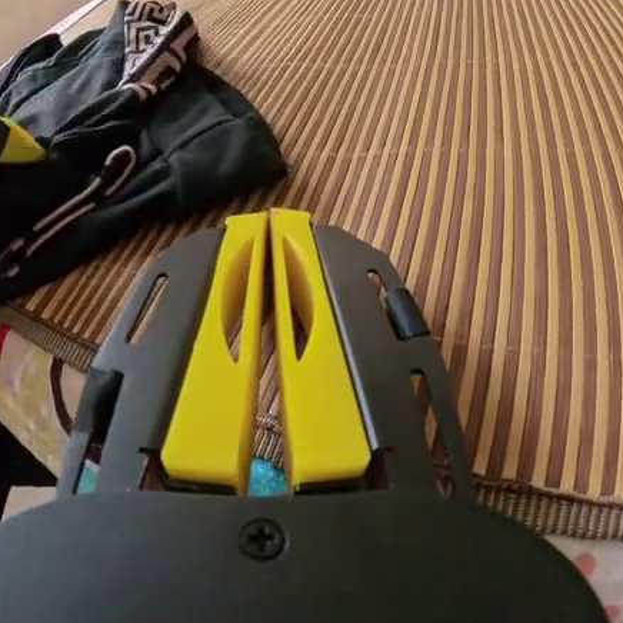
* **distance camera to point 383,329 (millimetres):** 87
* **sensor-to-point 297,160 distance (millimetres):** 192
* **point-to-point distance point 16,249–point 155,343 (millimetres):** 171
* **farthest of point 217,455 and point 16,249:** point 16,249
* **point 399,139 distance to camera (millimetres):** 180
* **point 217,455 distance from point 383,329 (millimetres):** 43
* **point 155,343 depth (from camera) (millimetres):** 78
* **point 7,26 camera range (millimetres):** 904
